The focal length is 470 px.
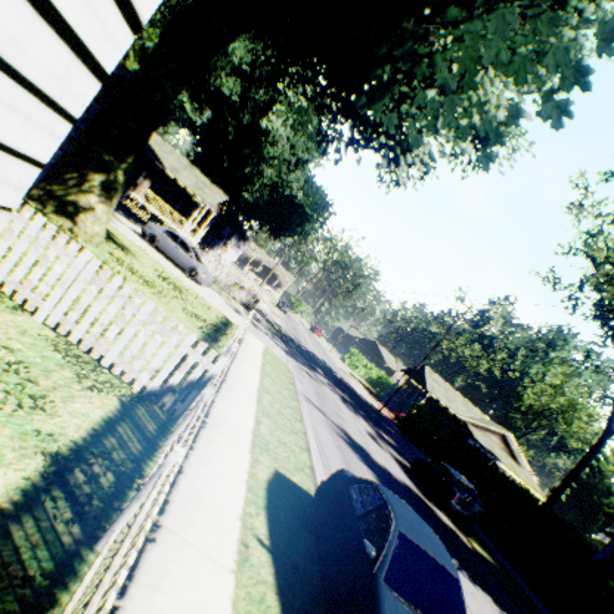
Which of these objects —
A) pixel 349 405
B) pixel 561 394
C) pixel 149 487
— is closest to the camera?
pixel 149 487

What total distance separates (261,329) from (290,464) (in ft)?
69.3

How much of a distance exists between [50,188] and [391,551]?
16.0 metres

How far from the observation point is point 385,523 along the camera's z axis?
6.44 meters

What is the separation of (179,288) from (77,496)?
57.7ft

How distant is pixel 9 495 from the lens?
4.19 meters

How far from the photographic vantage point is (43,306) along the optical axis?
26.4 ft

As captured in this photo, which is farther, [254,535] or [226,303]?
[226,303]

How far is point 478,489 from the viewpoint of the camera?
83.3ft

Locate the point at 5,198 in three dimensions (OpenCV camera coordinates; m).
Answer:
(-1.24, -0.43, 1.99)

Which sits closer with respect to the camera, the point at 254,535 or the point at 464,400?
the point at 254,535

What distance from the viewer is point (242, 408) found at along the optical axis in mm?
11855

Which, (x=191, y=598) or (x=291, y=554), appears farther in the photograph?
(x=291, y=554)

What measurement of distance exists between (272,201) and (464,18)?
45941 millimetres

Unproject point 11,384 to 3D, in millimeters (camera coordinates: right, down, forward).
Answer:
(-3757, 1006, 5833)

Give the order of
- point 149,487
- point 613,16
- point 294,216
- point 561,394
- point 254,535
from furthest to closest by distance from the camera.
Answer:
point 561,394
point 294,216
point 613,16
point 254,535
point 149,487

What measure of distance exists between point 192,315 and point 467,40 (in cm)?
1292

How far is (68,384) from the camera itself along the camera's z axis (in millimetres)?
6862

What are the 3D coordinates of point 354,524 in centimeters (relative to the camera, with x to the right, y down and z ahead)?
(71, 326, 668)

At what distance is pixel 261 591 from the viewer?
5392mm

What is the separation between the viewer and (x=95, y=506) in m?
4.86

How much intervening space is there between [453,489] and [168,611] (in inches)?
717

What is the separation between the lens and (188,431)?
5435 mm
